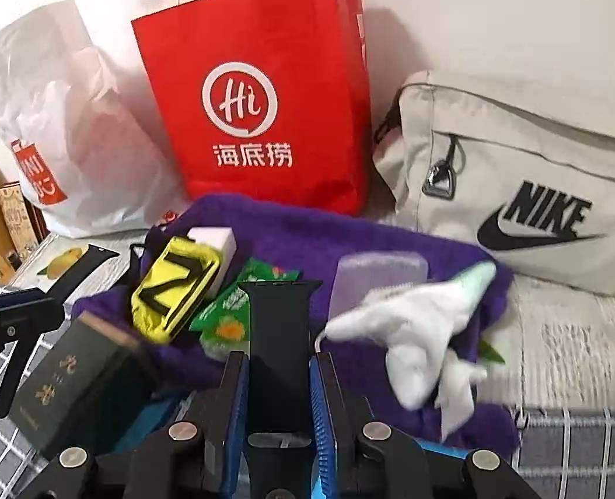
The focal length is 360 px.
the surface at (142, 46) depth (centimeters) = 33
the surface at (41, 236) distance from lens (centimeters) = 73
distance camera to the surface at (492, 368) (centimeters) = 26
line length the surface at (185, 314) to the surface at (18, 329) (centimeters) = 16
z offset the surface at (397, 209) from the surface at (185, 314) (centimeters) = 11
